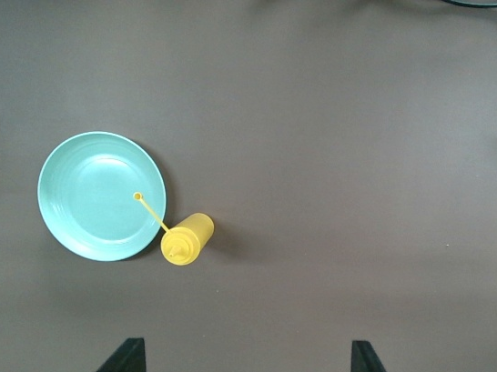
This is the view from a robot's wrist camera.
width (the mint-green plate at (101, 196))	19.9 cm.
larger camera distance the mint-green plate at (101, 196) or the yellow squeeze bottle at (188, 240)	The mint-green plate.
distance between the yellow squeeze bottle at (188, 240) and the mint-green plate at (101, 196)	23.2 cm.
